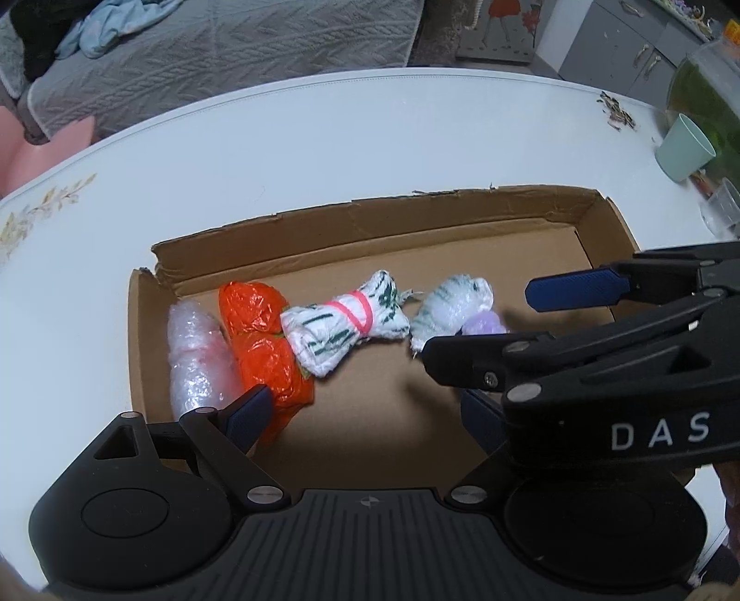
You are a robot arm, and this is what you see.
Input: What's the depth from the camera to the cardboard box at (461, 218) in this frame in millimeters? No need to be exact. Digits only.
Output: 210
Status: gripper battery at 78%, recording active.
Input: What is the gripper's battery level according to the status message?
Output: The gripper's battery level is 78%.
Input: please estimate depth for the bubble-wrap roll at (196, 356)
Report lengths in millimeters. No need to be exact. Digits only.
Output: 146
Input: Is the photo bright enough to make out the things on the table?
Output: Yes, the lighting is good enough to see them clearly.
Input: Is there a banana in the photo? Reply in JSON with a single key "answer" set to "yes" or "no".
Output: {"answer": "no"}
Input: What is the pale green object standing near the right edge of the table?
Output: It is a cup.
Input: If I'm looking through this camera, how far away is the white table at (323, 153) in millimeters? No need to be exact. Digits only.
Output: 251
